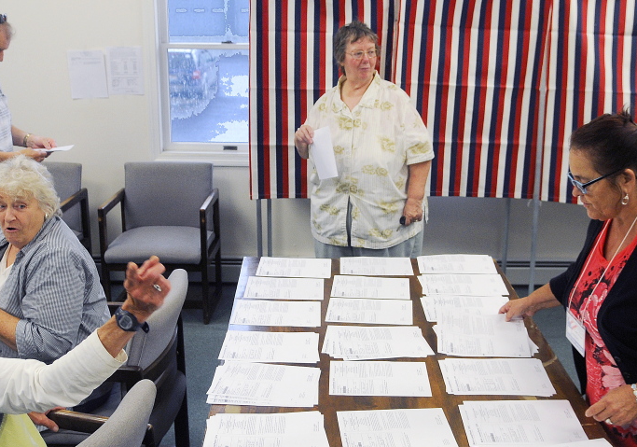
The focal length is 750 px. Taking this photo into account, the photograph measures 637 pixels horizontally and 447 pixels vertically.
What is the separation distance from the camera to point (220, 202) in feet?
15.5

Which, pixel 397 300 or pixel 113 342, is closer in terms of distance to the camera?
pixel 113 342

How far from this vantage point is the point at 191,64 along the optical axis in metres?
4.66

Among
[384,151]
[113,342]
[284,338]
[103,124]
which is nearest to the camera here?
[113,342]

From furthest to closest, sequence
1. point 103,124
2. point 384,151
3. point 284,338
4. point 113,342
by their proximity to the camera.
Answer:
point 103,124
point 384,151
point 284,338
point 113,342

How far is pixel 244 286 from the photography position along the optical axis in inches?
97.3

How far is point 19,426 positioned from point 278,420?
560mm

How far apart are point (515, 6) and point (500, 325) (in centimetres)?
240

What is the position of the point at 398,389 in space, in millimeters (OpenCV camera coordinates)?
(194, 403, 1813)

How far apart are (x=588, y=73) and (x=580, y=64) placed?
0.06m

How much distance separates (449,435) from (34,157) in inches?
105

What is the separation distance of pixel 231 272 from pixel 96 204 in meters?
0.96

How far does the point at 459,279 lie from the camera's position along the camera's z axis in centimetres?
255

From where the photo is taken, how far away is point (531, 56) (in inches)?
160

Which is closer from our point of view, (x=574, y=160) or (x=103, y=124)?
(x=574, y=160)

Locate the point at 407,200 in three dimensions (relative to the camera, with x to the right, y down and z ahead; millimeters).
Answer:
(374, -98, 3195)

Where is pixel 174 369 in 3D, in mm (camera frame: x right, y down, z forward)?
(-489, 495, 2528)

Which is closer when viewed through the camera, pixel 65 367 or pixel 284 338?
pixel 65 367

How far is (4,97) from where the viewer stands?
12.2ft

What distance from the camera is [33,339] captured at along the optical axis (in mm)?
2078

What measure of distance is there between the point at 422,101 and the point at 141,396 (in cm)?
287

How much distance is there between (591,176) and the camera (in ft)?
5.69

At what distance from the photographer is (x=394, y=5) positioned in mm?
4007
